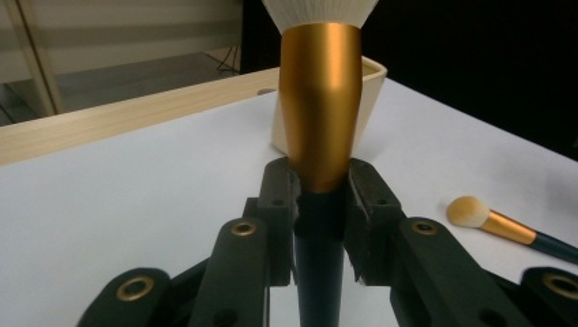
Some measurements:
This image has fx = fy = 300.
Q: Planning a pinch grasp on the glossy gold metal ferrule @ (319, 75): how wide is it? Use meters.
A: 0.020 m.
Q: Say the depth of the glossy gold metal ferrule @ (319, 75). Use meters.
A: 0.072 m.
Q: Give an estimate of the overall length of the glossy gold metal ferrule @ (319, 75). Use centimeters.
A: 4.2 cm.
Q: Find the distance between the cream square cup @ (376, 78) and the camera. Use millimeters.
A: 270 mm.
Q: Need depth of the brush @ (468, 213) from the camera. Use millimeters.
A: 286 mm.
